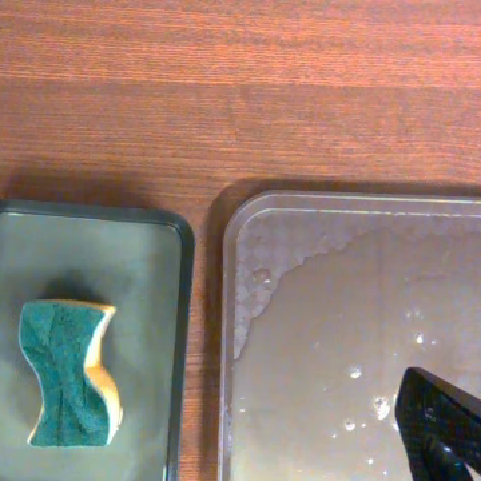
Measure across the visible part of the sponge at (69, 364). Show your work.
Physical size ≈ 11.7 cm
Opposite edges: (65, 299), (75, 448)
Size in pixels = √((75 − 65)² + (448 − 299)²) = 149 px
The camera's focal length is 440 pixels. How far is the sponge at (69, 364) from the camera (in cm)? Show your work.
Depth = focal length × physical size ÷ size in pixels = 440 × 11.7 ÷ 149 = 34.6 cm
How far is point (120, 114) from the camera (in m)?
0.389
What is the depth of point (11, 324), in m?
0.372
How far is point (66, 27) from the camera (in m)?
0.391
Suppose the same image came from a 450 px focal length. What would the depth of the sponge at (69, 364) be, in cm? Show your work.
Depth = focal length × physical size ÷ size in pixels = 450 × 11.7 ÷ 149 = 35.3 cm
